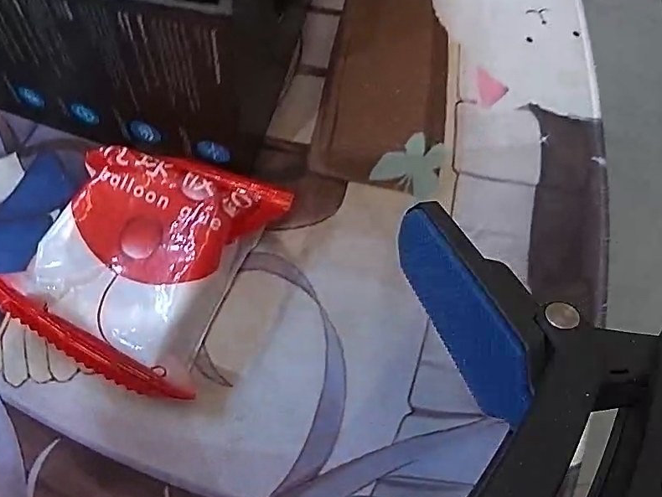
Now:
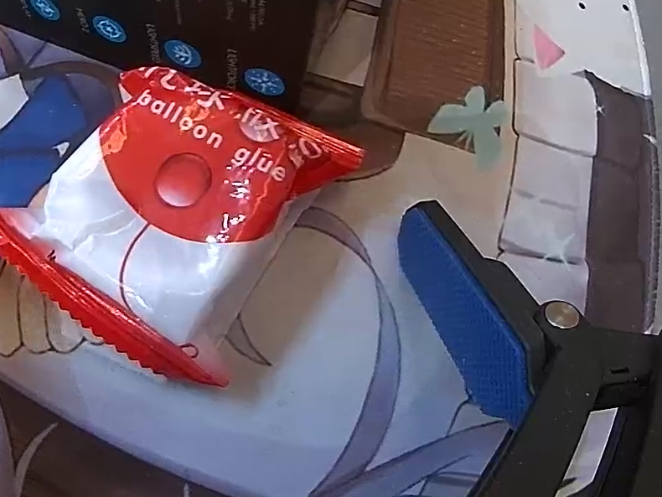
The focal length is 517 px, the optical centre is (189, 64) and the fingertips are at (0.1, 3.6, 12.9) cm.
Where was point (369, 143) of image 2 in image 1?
[314, 194]
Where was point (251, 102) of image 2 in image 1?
[195, 168]
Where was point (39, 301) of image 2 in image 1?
[41, 341]
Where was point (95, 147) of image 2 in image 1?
[69, 217]
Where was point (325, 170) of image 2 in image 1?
[258, 218]
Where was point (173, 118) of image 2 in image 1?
[128, 188]
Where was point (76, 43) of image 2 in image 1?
[61, 124]
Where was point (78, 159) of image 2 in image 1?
[58, 227]
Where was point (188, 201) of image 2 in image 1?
[145, 253]
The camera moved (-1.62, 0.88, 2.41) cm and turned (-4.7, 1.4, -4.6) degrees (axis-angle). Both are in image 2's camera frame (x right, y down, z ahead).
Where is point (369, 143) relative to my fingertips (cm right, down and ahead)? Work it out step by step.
Same point in image 1: (314, 194)
Lens distortion: small
With the camera's turn undone = (314, 194) rotated by (4.7, -1.4, 4.6) degrees = (290, 158)
Disparity in x = 290 - 369 = -79 px
Pixels from centre = 290 - 189 = 101 px
Depth = (focal length * move right - pixels from centre * move ahead) / disparity = (517 * (-1.62) - 101 * 2.41) / (-79) = (-837.54 - 243.41) / (-79) = -1080.95 / (-79) = 13.7 cm
Right of the camera ≈ 5.0 cm
Down from the camera ≈ 2.2 cm
Offset = (right, down, depth) - fingertips = (5.0, 2.2, 13.7) - (0.1, 3.6, 12.9) = (4.9, -1.4, 0.8) cm
Between the fingers? maybe
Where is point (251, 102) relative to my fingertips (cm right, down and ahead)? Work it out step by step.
Same point in image 1: (195, 168)
Lens distortion: small
With the camera's turn undone = (195, 168) rotated by (4.7, -1.4, 4.6) degrees = (176, 124)
Disparity in x = 176 - 251 = -75 px
Pixels from centre = 176 - 189 = -13 px
Depth = (focal length * move right - pixels from centre * move ahead) / disparity = (517 * (-1.62) - (-13) * 2.41) / (-75) = (-837.54 - (-31.33)) / (-75) = -806.21 / (-75) = 10.7 cm
Right of the camera = (x - centre x) * depth / focal length = (251 - 189) * 10.7 / 517 = 1.3 cm
Down from the camera = (y - centre y) * depth / focal length = (102 - 64) * 10.7 / 517 = 0.8 cm
Offset = (right, down, depth) - fingertips = (1.3, 0.8, 10.7) - (0.1, 3.6, 12.9) = (1.2, -2.8, -2.2) cm
Between the fingers? no
